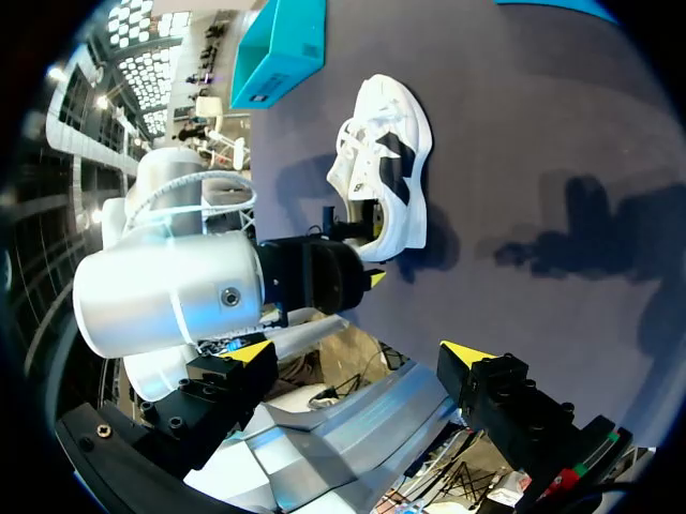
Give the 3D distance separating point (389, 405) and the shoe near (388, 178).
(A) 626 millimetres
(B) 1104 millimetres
(A) 626 millimetres
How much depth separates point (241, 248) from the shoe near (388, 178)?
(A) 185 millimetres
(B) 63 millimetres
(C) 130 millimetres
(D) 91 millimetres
(D) 91 millimetres
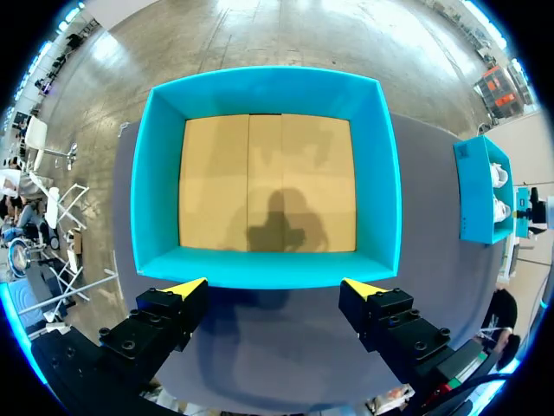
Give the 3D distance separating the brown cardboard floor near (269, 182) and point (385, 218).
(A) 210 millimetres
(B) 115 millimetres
(A) 210 millimetres
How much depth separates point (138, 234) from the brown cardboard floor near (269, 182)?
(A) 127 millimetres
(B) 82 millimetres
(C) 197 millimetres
(A) 127 millimetres
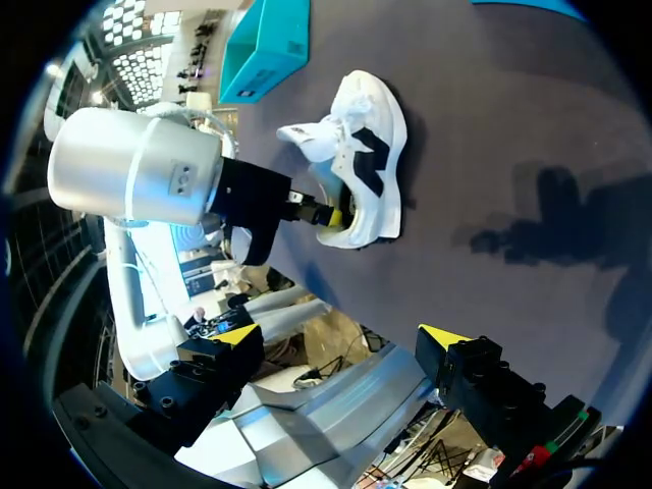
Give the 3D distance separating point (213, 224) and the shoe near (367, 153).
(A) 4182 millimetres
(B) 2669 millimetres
(B) 2669 millimetres
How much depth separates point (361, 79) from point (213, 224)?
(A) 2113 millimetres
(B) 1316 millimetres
(A) 2113 millimetres
